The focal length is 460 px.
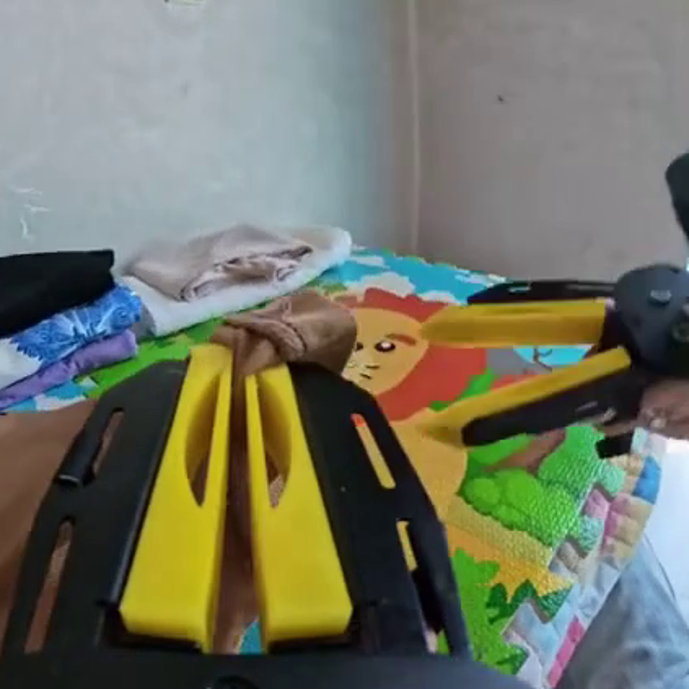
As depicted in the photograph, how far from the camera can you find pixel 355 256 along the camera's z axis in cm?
115.4

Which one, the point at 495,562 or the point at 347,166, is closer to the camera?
the point at 495,562

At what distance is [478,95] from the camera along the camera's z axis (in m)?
1.654

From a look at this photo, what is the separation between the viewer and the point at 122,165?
985mm

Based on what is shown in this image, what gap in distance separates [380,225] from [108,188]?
1154 mm

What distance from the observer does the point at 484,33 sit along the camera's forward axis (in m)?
1.526

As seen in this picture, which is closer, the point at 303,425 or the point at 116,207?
the point at 303,425

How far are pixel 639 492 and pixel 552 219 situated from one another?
4.620 ft

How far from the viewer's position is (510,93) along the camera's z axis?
157.8 centimetres

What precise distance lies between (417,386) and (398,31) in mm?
1626

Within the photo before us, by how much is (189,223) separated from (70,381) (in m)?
0.656

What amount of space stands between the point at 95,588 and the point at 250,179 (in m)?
1.369

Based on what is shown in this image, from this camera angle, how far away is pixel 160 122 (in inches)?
40.26

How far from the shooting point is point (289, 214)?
1462 mm

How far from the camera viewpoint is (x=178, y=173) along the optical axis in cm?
111.1

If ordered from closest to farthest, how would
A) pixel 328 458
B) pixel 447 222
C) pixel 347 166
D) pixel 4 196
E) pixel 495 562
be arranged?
pixel 328 458, pixel 495 562, pixel 4 196, pixel 347 166, pixel 447 222

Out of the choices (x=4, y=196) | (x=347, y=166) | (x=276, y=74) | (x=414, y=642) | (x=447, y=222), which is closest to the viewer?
(x=414, y=642)

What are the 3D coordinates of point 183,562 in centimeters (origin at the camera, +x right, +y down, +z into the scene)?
(-2.4, 3.5, 6.5)

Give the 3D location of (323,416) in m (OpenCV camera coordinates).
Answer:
(-0.004, 0.015, 0.098)

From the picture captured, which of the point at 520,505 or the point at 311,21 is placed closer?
the point at 520,505

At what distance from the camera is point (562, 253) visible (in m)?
1.705

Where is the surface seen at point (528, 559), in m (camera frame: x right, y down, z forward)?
(0.177, 0.195, 0.390)
